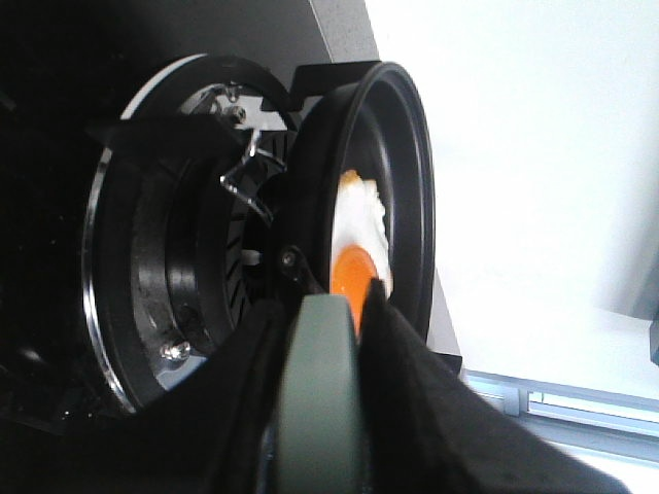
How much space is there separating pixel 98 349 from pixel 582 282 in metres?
0.652

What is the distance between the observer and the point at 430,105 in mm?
479

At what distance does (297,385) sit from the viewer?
8.4 cm

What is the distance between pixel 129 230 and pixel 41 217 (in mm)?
28

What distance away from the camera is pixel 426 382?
0.078 meters

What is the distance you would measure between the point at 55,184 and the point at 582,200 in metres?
0.515

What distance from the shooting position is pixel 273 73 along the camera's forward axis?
0.964ft

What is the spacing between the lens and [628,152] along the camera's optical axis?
1.532 ft

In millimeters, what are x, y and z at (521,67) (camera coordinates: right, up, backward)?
(156, 130, -417)

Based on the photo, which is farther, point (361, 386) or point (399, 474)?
point (361, 386)

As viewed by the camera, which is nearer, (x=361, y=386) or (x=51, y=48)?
(x=361, y=386)

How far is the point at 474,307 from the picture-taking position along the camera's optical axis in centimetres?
82.3

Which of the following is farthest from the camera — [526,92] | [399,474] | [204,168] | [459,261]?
[459,261]

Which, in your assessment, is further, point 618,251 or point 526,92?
point 618,251

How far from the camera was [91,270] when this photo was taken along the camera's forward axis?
0.563ft

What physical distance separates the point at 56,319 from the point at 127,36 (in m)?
0.104

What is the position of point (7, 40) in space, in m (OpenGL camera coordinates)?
(-0.093, 0.054, -0.148)

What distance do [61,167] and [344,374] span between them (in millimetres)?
129

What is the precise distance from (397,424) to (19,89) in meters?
0.145

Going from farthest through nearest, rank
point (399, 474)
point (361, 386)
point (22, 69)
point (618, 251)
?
point (618, 251)
point (22, 69)
point (361, 386)
point (399, 474)

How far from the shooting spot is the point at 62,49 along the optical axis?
0.165 m

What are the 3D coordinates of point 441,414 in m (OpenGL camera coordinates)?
(0.015, -0.026, -0.070)

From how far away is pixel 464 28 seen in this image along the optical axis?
15.84 inches
